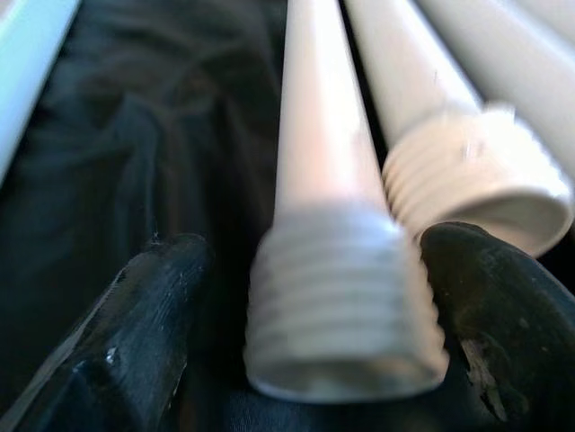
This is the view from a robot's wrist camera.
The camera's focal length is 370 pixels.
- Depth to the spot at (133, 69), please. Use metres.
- 0.196 meters.
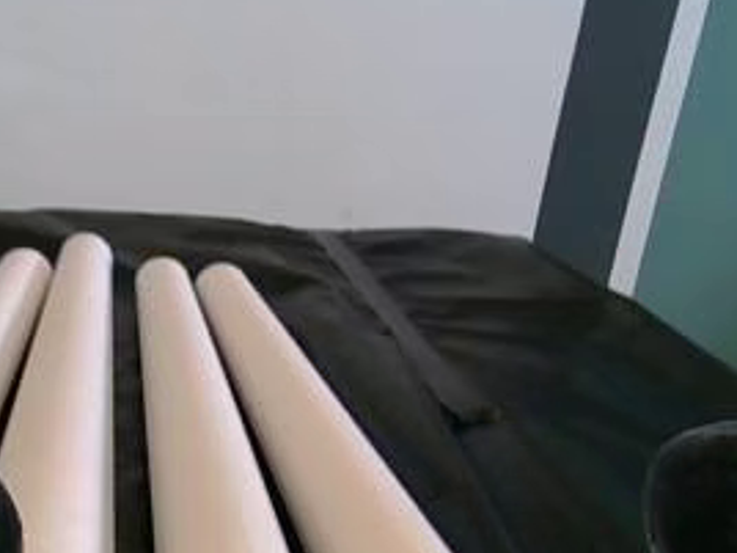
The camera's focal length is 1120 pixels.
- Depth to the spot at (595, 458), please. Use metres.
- 0.376 meters.
